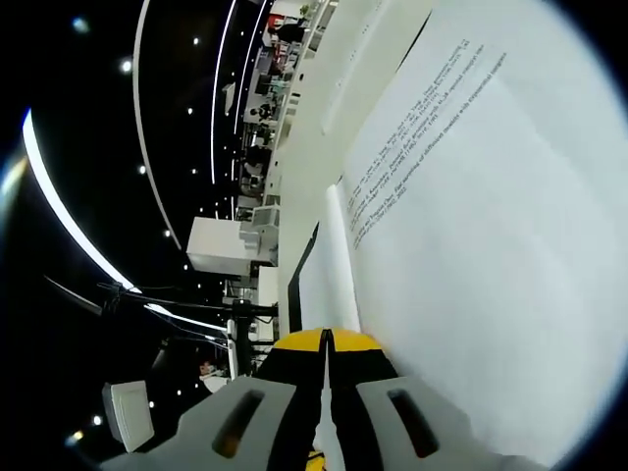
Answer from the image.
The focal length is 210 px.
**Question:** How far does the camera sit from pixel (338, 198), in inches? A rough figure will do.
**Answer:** 7 in

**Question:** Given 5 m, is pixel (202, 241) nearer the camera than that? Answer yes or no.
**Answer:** yes

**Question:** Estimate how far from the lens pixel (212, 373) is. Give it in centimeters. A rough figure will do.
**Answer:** 169 cm

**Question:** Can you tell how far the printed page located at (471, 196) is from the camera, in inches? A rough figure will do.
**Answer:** 2 in

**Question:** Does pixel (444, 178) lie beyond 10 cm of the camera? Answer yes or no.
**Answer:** no

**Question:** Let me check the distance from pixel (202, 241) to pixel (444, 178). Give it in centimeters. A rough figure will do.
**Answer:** 482 cm

